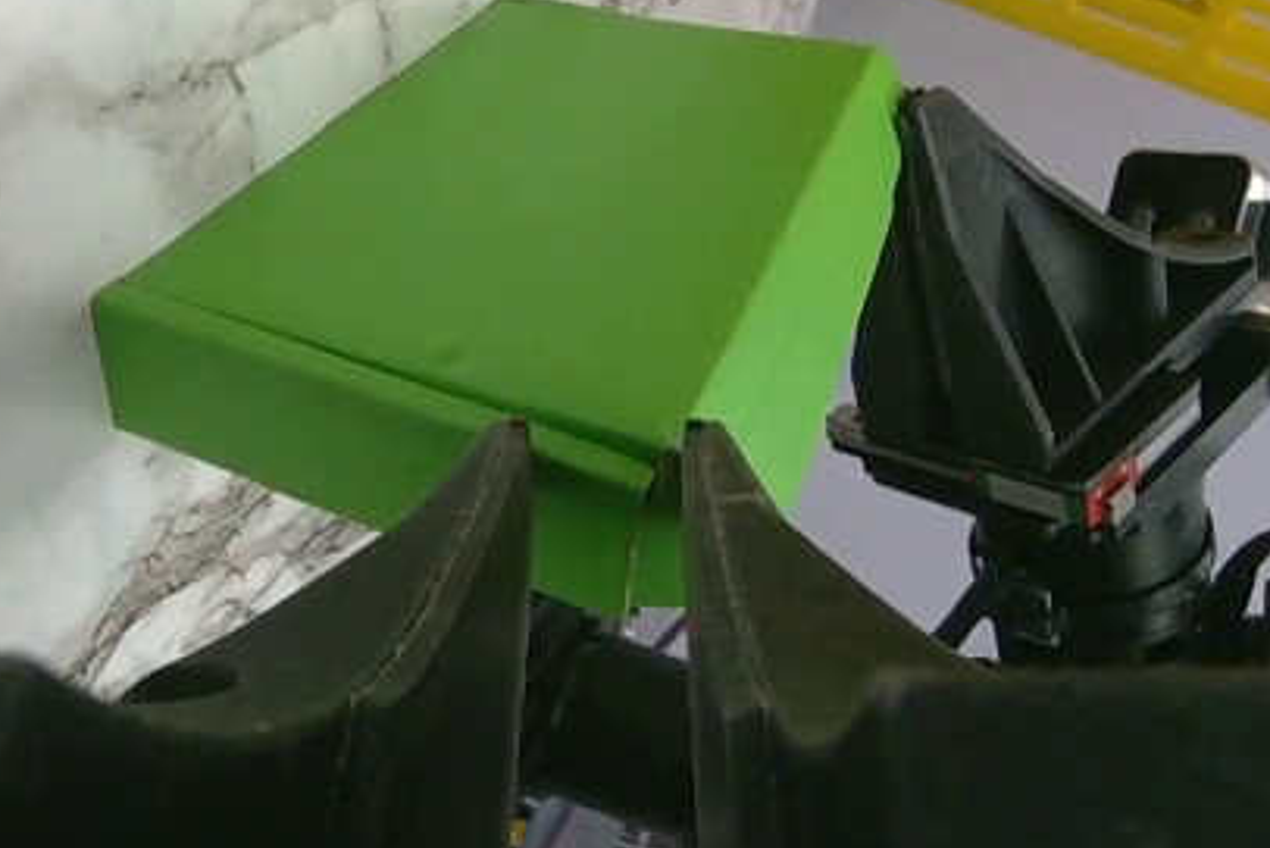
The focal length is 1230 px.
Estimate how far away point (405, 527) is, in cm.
10.6
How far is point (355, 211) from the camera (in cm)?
18.5
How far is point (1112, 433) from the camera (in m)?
0.261
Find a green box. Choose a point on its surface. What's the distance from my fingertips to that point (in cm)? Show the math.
Where the fingertips would meet: at (606, 451), depth ≈ 14.9 cm
Green box: at (599, 226), depth ≈ 18.3 cm
Ahead = object depth - fingertip depth = 18.3 - 14.9 = 3.4 cm
Right of the fingertips ≈ -0.3 cm
Down from the fingertips ≈ -2.9 cm
Total distance = sqrt(ahead^2 + right^2 + down^2) = sqrt(3.4^2 + (-0.3)^2 + (-2.9)^2) = 4.5 cm
